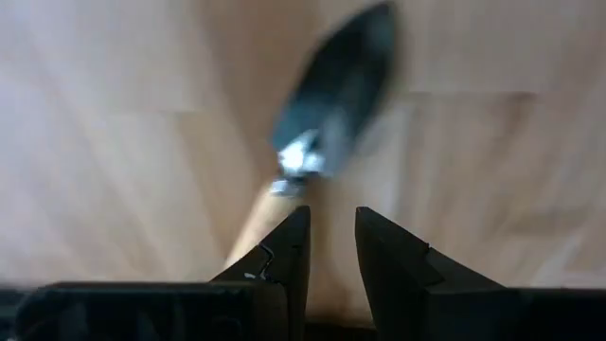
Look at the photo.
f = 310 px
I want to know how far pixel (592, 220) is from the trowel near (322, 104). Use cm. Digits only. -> 13.1
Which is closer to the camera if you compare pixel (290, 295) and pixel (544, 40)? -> pixel (290, 295)
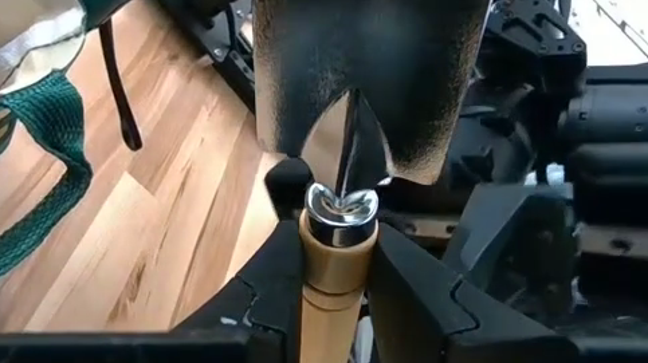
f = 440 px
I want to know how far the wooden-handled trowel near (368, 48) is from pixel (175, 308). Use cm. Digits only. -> 30.9
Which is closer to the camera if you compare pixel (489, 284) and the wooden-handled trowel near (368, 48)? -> wooden-handled trowel near (368, 48)
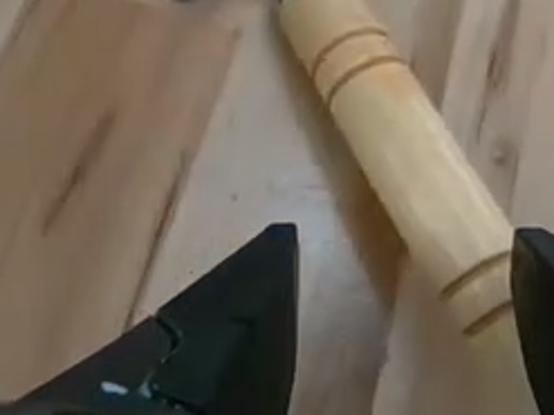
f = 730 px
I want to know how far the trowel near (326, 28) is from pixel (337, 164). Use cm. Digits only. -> 2.7
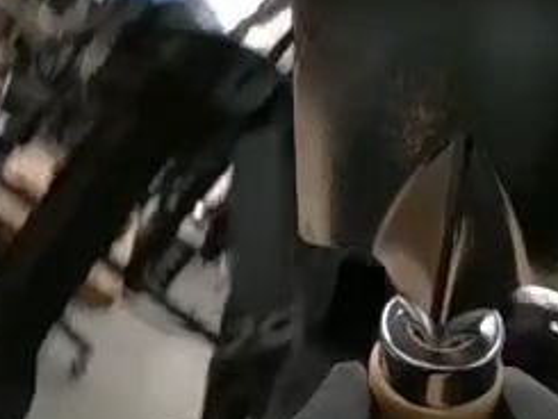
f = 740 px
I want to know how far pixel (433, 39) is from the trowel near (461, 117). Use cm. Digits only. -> 0.9
